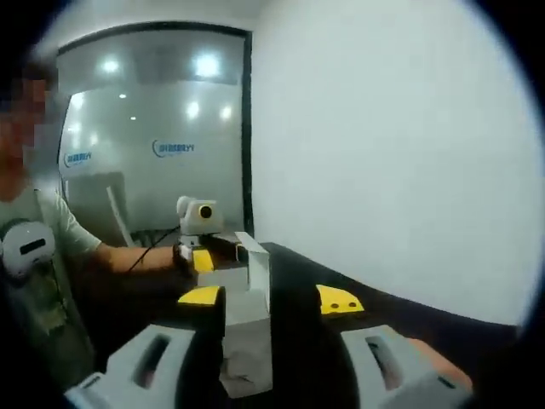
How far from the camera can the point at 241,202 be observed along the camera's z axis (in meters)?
1.073

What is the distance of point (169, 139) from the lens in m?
0.820

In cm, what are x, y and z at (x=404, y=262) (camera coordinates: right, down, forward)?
(33.4, 14.7, 34.7)

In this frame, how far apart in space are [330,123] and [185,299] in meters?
0.591

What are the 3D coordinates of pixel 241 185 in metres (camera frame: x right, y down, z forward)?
(-0.182, -0.115, 1.062)

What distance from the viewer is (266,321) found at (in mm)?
135

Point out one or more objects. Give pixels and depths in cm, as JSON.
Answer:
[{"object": "box", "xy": [246, 341], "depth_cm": 12.7}]

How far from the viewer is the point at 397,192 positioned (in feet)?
1.197

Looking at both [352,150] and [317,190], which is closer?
[352,150]

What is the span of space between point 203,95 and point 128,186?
672 mm

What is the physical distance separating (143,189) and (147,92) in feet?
1.872

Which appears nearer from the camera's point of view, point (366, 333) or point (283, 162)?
point (366, 333)

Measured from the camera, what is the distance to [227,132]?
98.2 cm

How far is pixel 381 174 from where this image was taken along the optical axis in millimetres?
400

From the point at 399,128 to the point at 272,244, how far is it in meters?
0.734

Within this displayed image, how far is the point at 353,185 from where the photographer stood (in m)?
0.479

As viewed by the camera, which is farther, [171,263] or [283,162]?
[283,162]

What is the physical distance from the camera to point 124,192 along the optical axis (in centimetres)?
72.3
